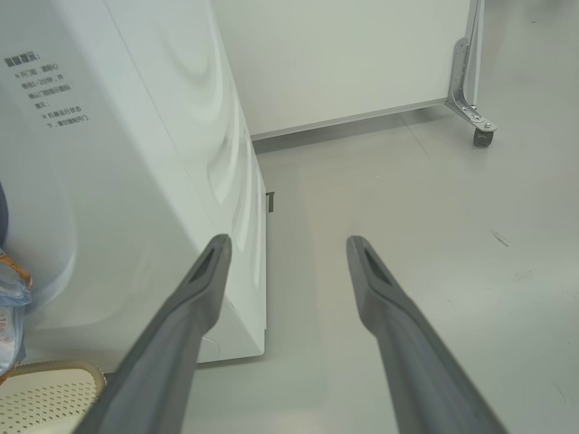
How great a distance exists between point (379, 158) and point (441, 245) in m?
0.30

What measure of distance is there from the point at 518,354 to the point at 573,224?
29.1 cm

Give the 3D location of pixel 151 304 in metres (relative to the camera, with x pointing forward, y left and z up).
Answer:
(0.313, 0.149, -0.094)

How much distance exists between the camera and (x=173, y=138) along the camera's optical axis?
0.24m

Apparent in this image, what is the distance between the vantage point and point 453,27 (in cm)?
69.0

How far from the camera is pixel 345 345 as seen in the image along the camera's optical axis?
1.455 ft

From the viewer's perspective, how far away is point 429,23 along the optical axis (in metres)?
0.68

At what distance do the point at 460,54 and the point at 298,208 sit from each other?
0.55m

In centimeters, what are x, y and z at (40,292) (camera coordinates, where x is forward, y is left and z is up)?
(30.1, 26.7, -8.1)

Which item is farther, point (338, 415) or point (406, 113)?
point (406, 113)

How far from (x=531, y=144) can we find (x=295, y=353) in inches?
28.45

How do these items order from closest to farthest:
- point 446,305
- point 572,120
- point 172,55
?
point 172,55
point 446,305
point 572,120

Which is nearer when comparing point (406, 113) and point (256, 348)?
point (256, 348)

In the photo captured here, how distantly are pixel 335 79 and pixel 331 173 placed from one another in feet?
0.74

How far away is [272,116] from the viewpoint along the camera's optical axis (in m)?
0.76

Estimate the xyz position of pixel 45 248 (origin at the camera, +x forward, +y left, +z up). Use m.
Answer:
(0.264, 0.229, -0.030)

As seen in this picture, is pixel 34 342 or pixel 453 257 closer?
pixel 34 342

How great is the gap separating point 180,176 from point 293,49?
556 millimetres

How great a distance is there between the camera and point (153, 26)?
235mm

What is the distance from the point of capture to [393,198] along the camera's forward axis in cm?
65.9

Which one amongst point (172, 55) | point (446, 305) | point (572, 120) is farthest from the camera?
point (572, 120)

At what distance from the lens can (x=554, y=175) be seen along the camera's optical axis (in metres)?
0.62

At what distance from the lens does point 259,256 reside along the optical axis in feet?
1.67
